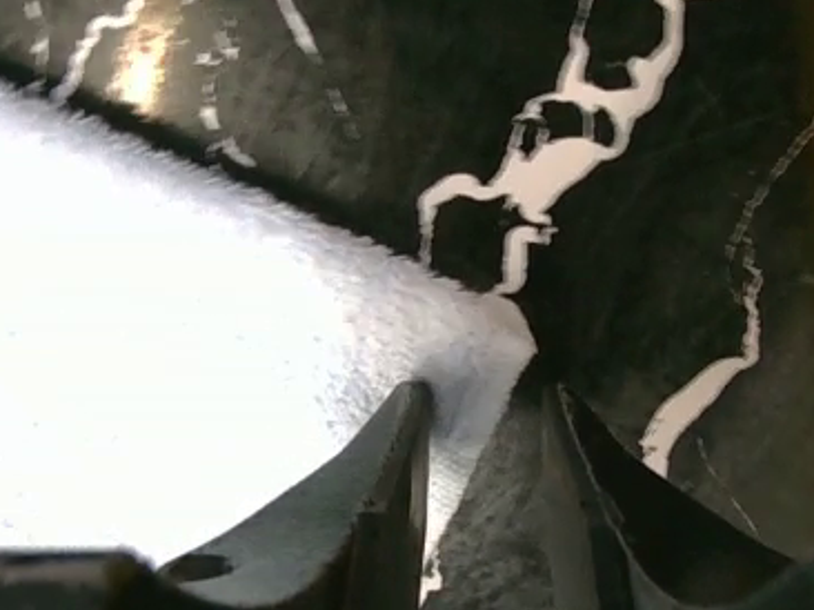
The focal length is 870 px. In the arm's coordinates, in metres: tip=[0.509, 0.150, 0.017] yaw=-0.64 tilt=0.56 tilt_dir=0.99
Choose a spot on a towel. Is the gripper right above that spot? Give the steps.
Towel: pixel (56, 339)
Where the gripper would land: (484, 394)
Error right in the image ≈ -0.076 m
Error up in the image ≈ 0.010 m
Image right, in the arm's axes = (cos(yaw), sin(yaw)) = (cos(-0.64), sin(-0.64)) = (0.802, -0.597)
Image up, in the arm's axes = (-sin(yaw), cos(yaw)) = (0.597, 0.802)
Move = error right * image right + error up * image up = -0.076 * (0.802, -0.597) + 0.010 * (0.597, 0.802) = (-0.055, 0.053) m
Target = tip + move = (0.509, 0.150) + (-0.055, 0.053) = (0.454, 0.203) m
Length of the move = sqrt((-0.055)^2 + 0.053^2) = 0.076 m
Lined up (within 0.02 m)? 0.076 >= 0.02, so no
